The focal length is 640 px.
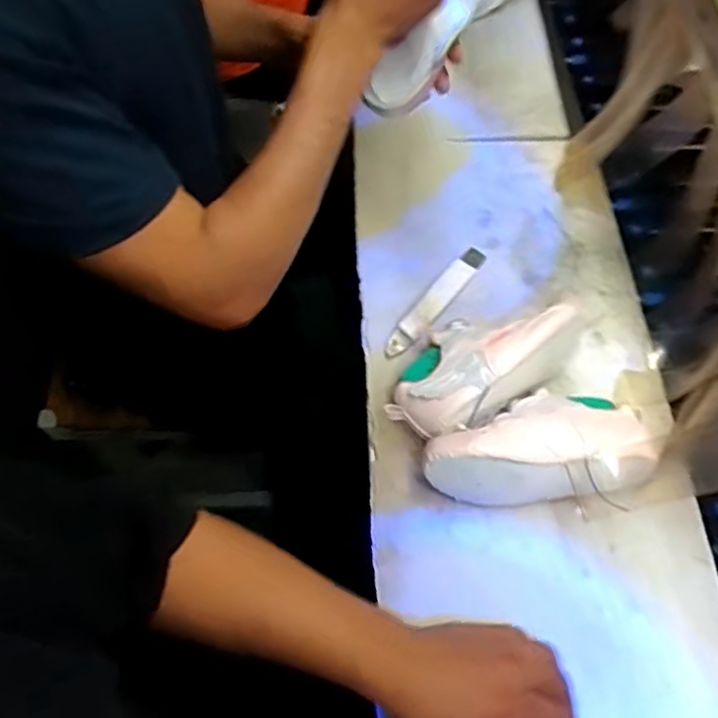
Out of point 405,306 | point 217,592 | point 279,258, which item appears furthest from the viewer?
point 405,306

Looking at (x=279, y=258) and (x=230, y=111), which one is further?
(x=230, y=111)

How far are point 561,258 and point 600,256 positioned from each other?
0.042 meters

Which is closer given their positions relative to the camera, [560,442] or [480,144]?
[560,442]

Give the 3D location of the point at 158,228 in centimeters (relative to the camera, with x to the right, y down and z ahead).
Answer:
(-14.9, -9.8, 46.8)

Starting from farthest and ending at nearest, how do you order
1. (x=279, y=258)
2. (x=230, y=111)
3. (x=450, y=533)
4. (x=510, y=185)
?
(x=230, y=111), (x=510, y=185), (x=450, y=533), (x=279, y=258)

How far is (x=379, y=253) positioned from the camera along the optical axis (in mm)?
714

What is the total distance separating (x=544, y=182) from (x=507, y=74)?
23.8 cm

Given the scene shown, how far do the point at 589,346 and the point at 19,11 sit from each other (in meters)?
0.567

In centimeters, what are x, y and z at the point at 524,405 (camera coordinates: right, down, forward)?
(15.2, 4.1, 59.1)

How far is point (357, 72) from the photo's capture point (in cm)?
51.5

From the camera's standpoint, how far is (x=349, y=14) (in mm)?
484

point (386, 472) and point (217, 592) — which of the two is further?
point (386, 472)

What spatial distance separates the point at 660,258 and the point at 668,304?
6.5cm

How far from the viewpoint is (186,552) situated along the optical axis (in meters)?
0.446

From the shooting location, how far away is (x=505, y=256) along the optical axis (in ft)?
2.366

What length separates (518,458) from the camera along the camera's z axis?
537mm

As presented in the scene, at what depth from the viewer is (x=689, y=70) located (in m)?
0.587

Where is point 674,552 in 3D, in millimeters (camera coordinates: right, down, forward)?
(273, 166, 565)

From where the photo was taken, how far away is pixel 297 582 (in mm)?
474

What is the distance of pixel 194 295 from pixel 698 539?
477mm

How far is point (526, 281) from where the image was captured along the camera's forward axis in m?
0.713

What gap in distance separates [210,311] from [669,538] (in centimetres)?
44.2
